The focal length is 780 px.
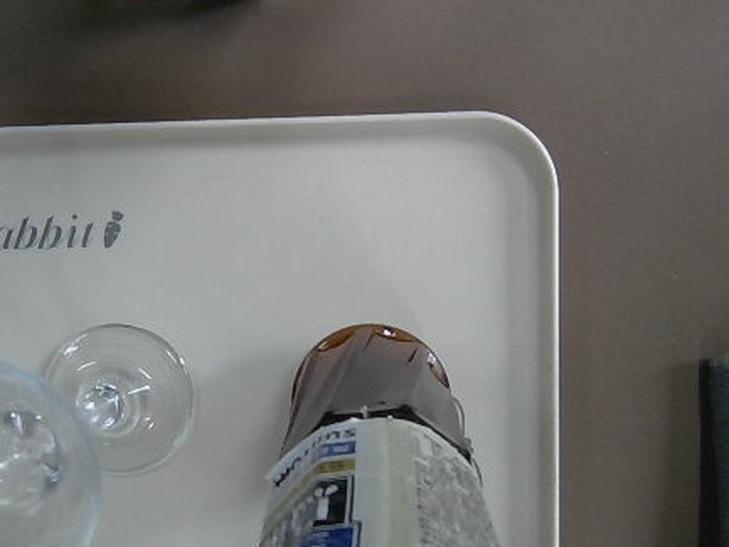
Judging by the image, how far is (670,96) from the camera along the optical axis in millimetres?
347

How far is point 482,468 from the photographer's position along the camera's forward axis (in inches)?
13.77

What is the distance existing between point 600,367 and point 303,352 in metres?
0.132

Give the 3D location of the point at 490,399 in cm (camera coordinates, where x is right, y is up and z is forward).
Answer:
(5.6, -5.6, 34.9)

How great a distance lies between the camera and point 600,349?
350 millimetres

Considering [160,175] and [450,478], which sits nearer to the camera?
[450,478]

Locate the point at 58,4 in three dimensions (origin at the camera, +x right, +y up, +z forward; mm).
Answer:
(-137, 121, 346)

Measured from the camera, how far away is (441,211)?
34.7 cm

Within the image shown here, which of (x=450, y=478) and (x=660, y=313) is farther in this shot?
(x=660, y=313)

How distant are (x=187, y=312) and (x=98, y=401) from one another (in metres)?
0.058

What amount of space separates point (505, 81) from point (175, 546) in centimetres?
25.7

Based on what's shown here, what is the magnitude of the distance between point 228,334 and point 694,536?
0.745 ft

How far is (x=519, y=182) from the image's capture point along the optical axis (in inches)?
13.66

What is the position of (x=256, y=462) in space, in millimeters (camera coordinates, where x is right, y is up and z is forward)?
(-49, -86, 350)

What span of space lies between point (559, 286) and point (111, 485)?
222 millimetres

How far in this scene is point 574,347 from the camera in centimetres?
35.0

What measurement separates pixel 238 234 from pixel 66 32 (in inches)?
4.68

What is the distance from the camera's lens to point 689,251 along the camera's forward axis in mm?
349

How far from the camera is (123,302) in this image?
34.8 centimetres

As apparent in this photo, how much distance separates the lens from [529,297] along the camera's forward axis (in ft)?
1.141
